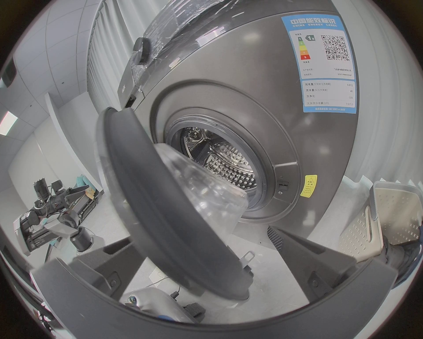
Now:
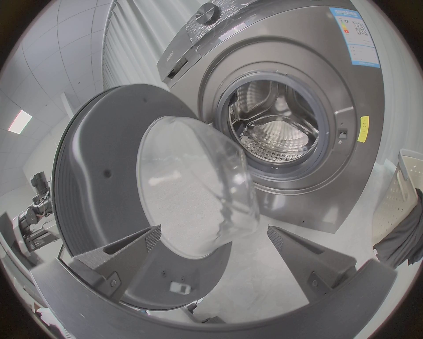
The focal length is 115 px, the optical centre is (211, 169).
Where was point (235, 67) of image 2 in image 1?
[173, 110]
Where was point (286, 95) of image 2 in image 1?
hidden
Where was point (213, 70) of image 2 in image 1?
[157, 110]
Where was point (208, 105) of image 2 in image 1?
[161, 137]
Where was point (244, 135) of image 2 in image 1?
[212, 153]
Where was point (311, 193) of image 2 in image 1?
[261, 225]
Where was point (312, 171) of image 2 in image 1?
[257, 210]
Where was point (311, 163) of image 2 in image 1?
[255, 204]
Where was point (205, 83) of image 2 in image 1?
[154, 120]
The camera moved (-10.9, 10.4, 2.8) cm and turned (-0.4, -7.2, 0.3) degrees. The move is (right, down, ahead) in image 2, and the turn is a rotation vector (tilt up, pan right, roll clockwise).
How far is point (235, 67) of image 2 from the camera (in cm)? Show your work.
Match in image 1: (173, 110)
Lens distortion: too large to triangulate
Estimated depth ~ 20.7 cm
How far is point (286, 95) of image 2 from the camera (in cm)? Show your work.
Match in image 1: hidden, so can't triangulate
Estimated depth ~ 37.3 cm
